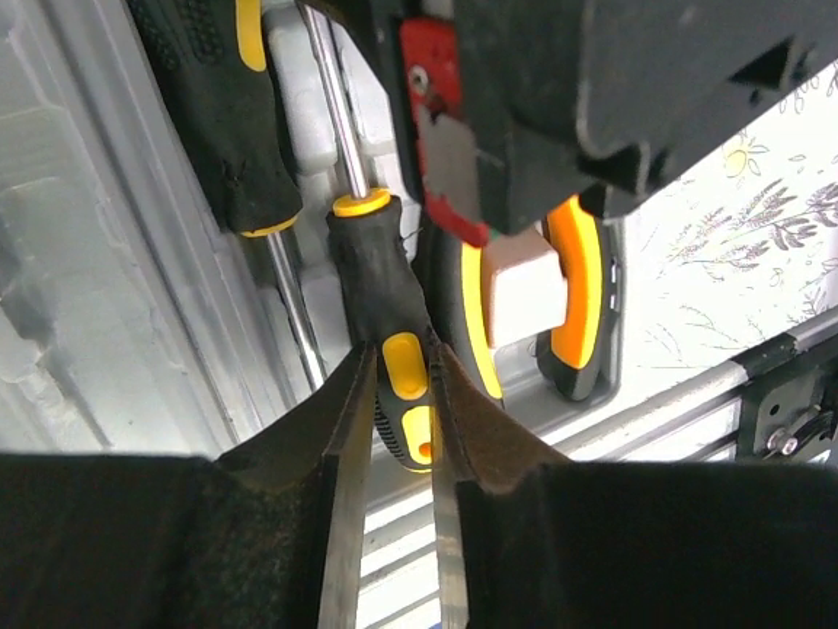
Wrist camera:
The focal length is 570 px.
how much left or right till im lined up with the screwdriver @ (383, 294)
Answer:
3 millimeters left
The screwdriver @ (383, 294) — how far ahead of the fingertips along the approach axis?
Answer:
about 6 millimeters
